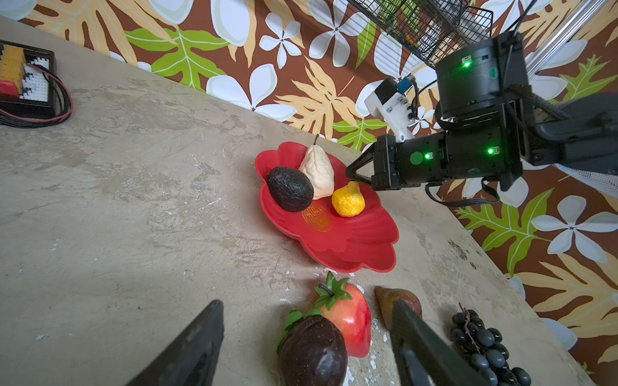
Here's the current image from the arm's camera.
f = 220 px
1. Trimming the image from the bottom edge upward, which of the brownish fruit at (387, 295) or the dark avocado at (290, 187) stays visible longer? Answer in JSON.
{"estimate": "the dark avocado"}
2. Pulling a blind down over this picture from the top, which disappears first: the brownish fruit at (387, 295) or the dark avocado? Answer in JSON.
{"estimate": "the dark avocado"}
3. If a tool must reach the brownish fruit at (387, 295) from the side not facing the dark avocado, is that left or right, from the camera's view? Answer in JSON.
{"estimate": "right"}
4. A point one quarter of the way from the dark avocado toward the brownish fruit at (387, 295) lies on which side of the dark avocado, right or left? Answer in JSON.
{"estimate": "right"}
